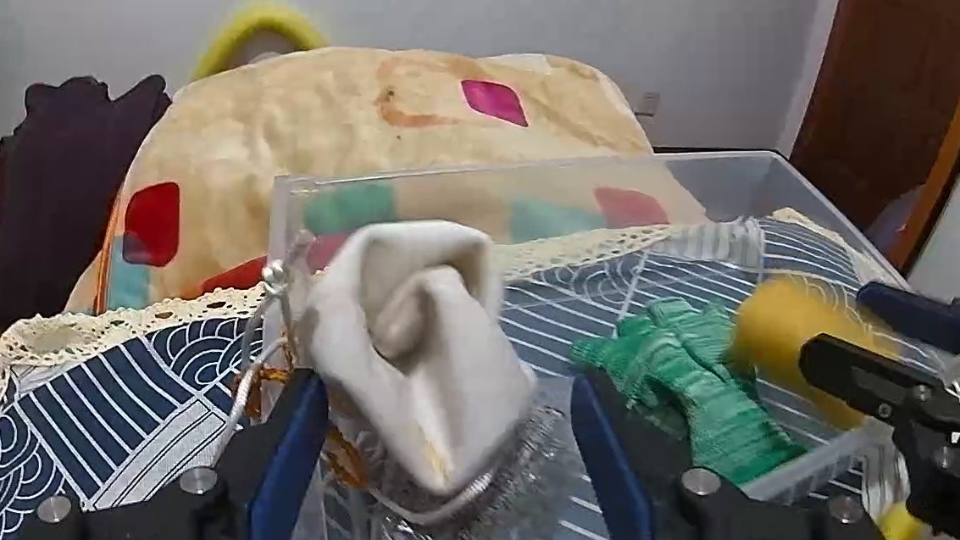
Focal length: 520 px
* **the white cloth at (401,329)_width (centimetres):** 5.9
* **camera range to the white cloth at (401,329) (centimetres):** 12.3
